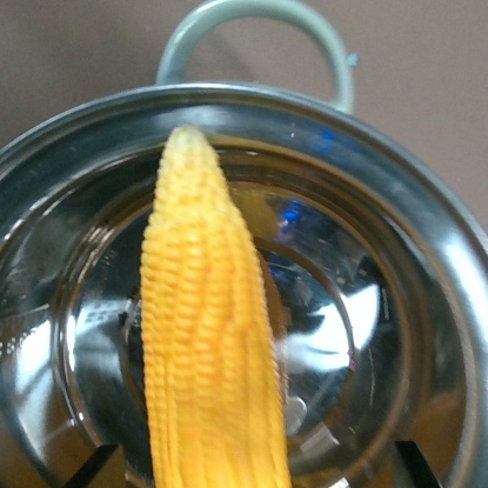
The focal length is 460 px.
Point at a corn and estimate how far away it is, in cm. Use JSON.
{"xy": [212, 381], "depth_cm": 15.1}
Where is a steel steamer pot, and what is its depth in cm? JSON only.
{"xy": [406, 343], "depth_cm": 23.8}
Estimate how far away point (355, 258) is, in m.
0.238
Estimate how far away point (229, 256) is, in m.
0.153
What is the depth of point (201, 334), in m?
0.150
